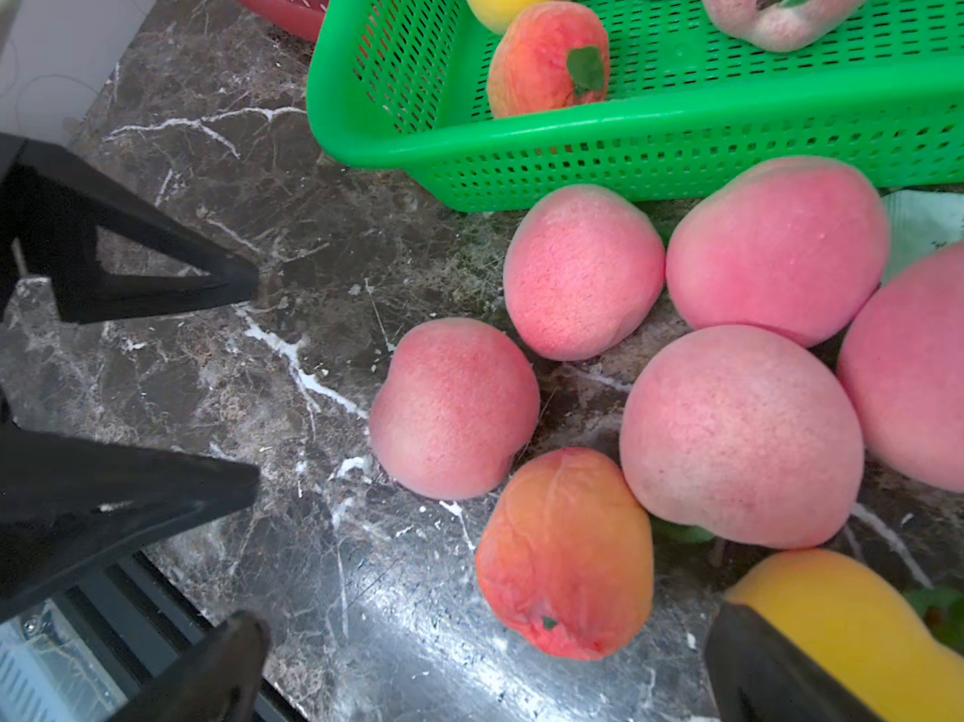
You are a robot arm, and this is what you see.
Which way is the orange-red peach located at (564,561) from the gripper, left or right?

I'm going with right.

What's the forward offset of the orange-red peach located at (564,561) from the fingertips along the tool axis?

Roughly 5.5 centimetres.

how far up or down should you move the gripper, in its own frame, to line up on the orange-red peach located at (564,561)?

It's 4.2 centimetres down in the gripper's frame.

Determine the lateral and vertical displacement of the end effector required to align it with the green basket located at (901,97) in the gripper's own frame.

Translate 12.7 centimetres right and 9.3 centimetres up.

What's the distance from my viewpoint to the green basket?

It's roughly 14.6 centimetres from the lens.

